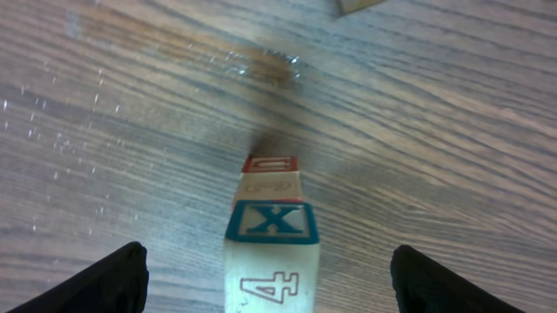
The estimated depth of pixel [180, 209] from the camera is 0.181 m.
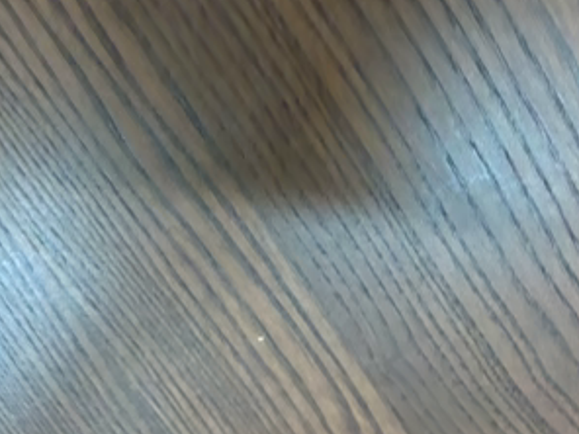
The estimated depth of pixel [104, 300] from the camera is 0.217 m.
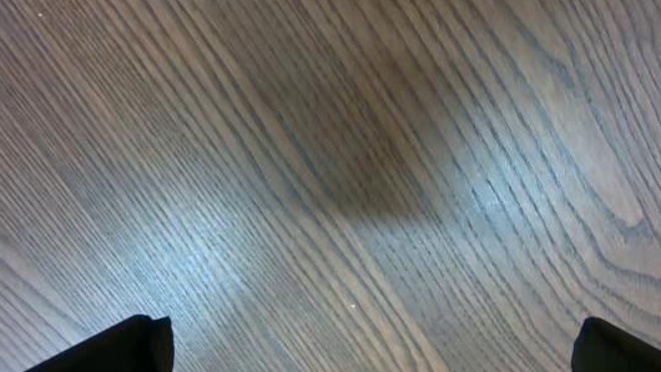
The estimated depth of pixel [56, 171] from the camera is 0.217 m.
